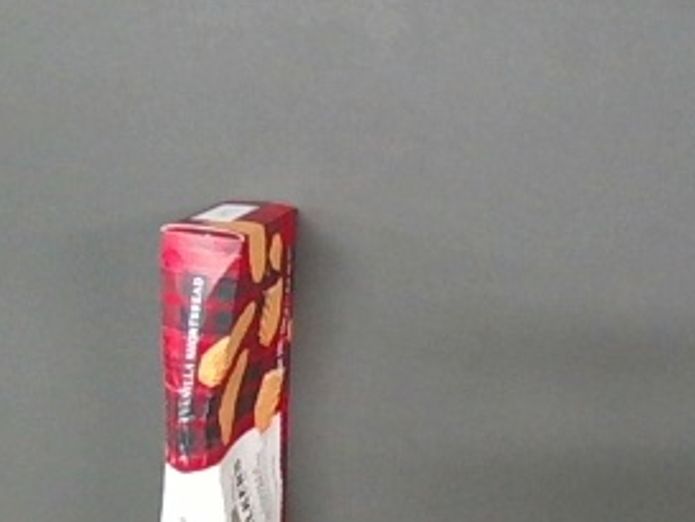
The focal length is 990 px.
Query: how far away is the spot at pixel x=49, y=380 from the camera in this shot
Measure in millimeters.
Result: Somewhere near 574 mm.
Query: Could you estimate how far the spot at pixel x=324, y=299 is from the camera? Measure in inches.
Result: Around 21.5 in.
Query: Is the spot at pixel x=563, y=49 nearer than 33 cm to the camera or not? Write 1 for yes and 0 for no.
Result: 0
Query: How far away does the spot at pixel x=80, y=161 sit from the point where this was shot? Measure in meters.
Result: Around 0.547 m.
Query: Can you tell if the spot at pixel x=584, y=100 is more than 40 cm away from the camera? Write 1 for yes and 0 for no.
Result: 1
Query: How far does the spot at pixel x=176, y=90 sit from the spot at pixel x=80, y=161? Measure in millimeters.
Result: Estimated: 65 mm.
